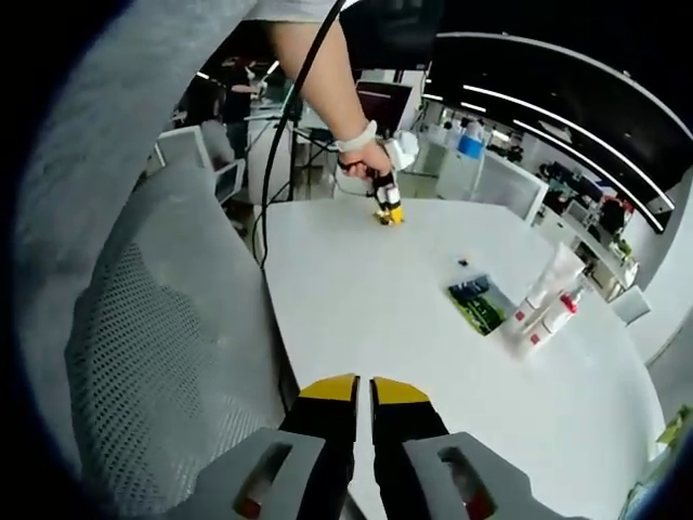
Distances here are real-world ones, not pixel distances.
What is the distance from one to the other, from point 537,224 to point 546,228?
0.10m

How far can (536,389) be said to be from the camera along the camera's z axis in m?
0.26

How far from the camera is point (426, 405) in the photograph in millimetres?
74

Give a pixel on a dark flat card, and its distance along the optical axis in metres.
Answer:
(480, 300), 0.385 metres

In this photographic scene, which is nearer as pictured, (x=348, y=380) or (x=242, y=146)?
(x=348, y=380)

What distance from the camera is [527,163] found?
12.748ft

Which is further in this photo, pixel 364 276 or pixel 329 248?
pixel 329 248

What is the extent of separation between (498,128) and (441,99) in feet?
4.95

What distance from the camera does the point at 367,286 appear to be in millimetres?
366

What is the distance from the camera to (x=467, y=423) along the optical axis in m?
0.21

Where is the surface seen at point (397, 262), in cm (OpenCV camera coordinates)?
(7.0, -1.7, 43.0)

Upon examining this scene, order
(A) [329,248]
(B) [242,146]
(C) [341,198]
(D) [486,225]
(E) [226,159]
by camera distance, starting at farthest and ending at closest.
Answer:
(B) [242,146]
(E) [226,159]
(D) [486,225]
(C) [341,198]
(A) [329,248]

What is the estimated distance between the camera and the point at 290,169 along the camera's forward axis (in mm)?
1494

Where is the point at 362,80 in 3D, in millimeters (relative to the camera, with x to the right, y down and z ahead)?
(5, -798, 712)

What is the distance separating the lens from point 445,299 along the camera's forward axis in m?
0.38

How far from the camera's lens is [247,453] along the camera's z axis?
43mm

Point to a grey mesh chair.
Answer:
(152, 325)

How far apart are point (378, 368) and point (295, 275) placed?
0.629 ft

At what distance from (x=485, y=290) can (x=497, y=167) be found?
0.97 m
